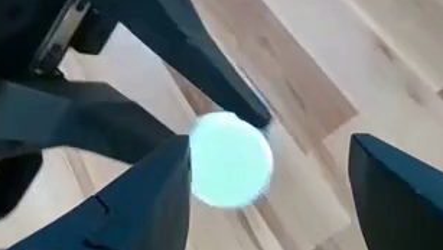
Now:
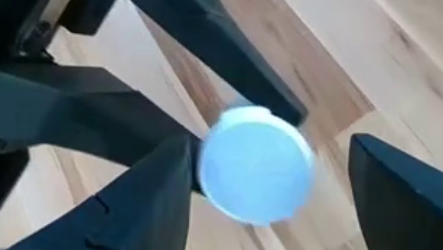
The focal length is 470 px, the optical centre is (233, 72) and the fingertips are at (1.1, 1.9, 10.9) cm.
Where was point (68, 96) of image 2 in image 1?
[77, 105]
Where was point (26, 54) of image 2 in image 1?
[41, 71]
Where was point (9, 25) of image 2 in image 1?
[28, 47]
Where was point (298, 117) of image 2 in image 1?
[262, 121]
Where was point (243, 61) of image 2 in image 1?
[217, 76]
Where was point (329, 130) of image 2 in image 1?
[317, 134]
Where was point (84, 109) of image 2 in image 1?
[91, 116]
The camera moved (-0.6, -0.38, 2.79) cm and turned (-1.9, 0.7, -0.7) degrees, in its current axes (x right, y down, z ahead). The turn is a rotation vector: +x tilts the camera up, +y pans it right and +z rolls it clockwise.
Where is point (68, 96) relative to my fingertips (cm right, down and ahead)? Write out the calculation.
Match in image 1: (77, 105)
Lens distortion: small
Corrected for the turn = (77, 105) rotated by (1.9, -0.7, 0.7) degrees = (71, 88)
Parallax in y = 88 - 96 = -8 px, too small to triangulate
Depth by eye: about 12.8 cm
Right of the camera = (x - centre x) * depth / focal length = (68 - 233) * 12.8 / 470 = -4.5 cm
Down from the camera = (y - centre y) * depth / focal length = (96 - 72) * 12.8 / 470 = 0.7 cm
From the fingertips = (right, down, depth) - fingertips = (-4.5, 0.7, 12.8) - (1.1, 1.9, 10.9) = (-5.6, -1.2, 1.9) cm
Is that point where the fingertips would close? no
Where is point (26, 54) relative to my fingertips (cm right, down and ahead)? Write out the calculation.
Match in image 1: (41, 71)
Lens distortion: small
Corrected for the turn = (41, 71) rotated by (1.9, -0.7, 0.7) degrees = (34, 53)
Parallax in x = 34 - 26 = 8 px, too small to triangulate
Depth by eye: about 13.6 cm
Right of the camera = (x - centre x) * depth / focal length = (26 - 233) * 13.6 / 470 = -6.0 cm
Down from the camera = (y - centre y) * depth / focal length = (54 - 72) * 13.6 / 470 = -0.5 cm
From the fingertips = (right, down, depth) - fingertips = (-6.0, -0.5, 13.6) - (1.1, 1.9, 10.9) = (-7.1, -2.4, 2.7) cm
Is that point where the fingertips would close? no
